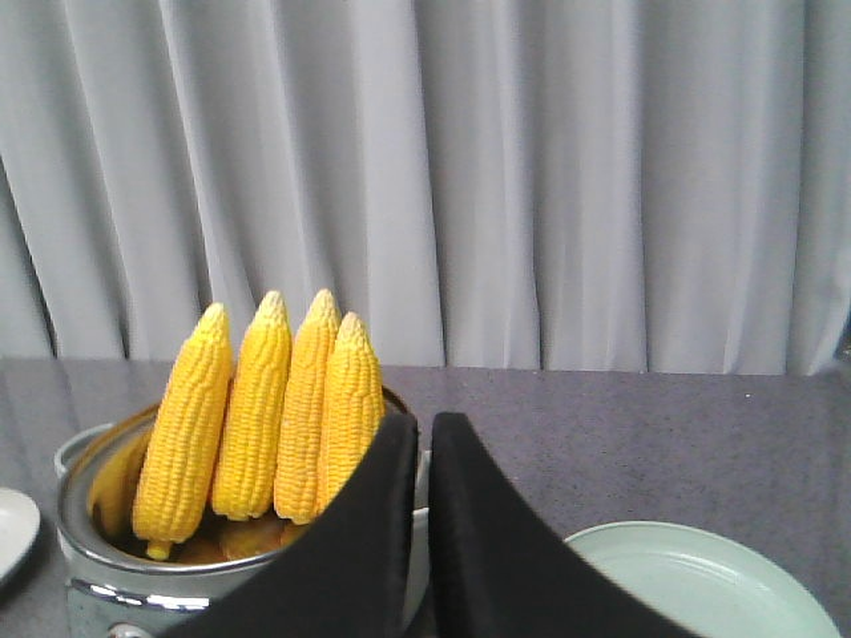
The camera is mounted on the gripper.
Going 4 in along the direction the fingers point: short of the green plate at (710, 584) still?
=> yep
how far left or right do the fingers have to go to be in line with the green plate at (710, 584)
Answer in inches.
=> 8.1 in right
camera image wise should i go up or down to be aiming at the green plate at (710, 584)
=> down
